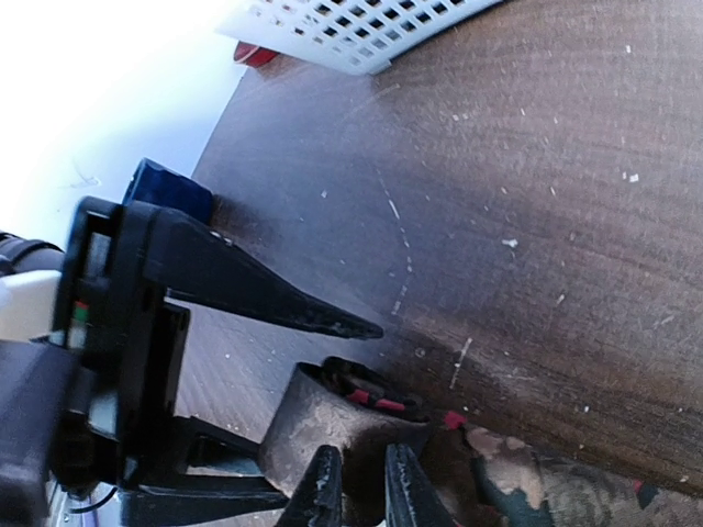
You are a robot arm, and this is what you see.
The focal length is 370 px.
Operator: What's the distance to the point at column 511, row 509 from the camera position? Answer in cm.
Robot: 8.2 cm.
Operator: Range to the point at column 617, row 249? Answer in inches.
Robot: 3.6 in.
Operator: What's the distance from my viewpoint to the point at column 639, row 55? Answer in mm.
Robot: 97 mm.
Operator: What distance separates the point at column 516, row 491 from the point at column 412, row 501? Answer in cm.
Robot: 4.1 cm.
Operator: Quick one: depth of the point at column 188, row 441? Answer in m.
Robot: 0.126 m.
